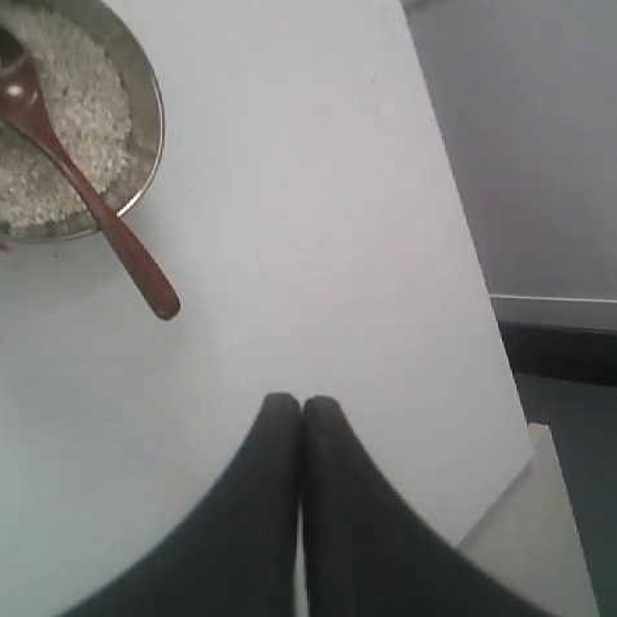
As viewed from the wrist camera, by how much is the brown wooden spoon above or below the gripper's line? Shift 4.9 centimetres up to line up.
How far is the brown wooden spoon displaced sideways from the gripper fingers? Looks like 15.6 centimetres left.
